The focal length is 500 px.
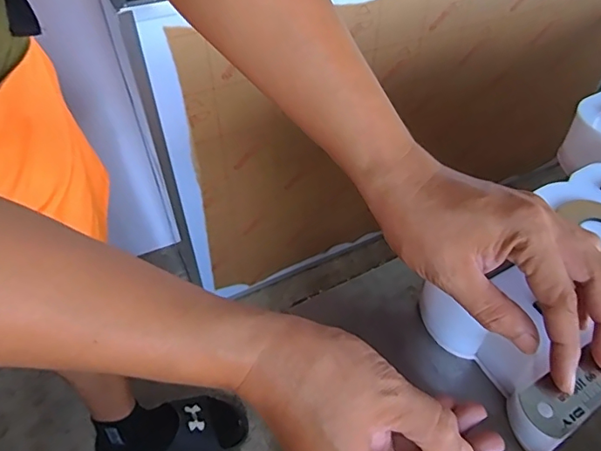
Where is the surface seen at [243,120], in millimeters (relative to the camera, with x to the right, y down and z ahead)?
(-96, -184, 879)

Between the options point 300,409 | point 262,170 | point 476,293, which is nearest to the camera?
point 300,409

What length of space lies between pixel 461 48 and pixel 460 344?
0.803 metres

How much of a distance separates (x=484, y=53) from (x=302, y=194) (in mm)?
487

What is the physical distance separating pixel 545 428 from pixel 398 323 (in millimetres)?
134

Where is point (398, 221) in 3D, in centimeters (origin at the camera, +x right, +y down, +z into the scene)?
(5.7, -0.3, 28.4)

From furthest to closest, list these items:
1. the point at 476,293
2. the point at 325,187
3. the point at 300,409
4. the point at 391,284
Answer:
the point at 325,187 > the point at 391,284 > the point at 476,293 > the point at 300,409

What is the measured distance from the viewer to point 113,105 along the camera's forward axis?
3.525 ft

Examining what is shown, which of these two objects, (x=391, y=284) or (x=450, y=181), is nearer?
(x=450, y=181)

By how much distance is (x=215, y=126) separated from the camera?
0.859 meters

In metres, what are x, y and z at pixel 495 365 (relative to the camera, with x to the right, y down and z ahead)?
(0.129, 0.092, 0.323)

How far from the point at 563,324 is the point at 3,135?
1.653 ft

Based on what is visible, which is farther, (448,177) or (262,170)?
(262,170)

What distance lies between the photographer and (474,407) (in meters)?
0.303

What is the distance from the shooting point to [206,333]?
259 millimetres

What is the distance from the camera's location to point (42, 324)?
0.810ft

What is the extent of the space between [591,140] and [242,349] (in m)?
0.356

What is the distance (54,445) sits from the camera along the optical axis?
42.10 inches

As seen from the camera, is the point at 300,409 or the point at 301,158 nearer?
the point at 300,409

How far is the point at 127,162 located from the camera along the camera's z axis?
111.9 centimetres

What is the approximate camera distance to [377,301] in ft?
1.243

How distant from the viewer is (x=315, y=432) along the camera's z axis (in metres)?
0.245

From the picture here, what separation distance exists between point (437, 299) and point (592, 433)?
12.3 cm
